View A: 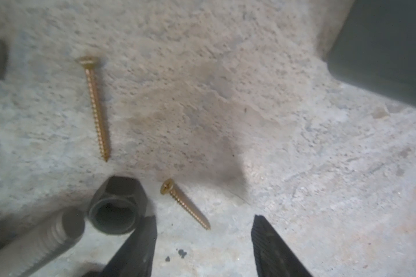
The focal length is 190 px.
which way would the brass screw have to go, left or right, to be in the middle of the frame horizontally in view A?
right
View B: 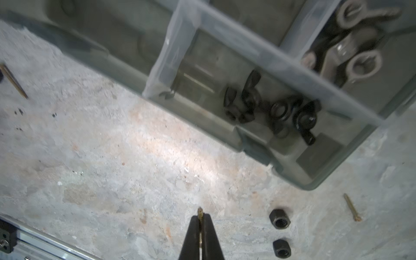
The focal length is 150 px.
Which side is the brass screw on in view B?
right
